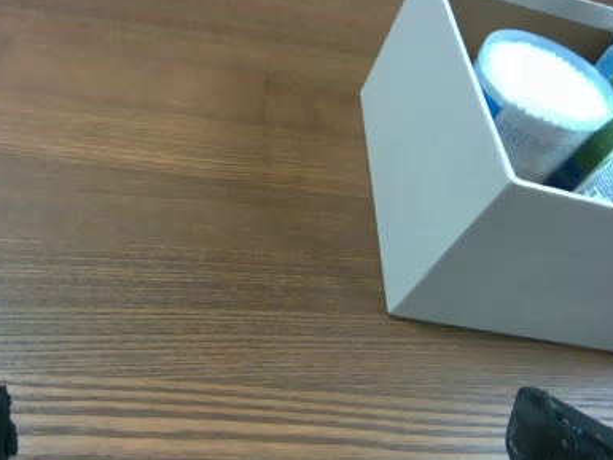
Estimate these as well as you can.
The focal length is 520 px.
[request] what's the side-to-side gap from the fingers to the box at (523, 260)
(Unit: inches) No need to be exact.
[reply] Right 4 in
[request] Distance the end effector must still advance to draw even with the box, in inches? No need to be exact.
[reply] 5 in
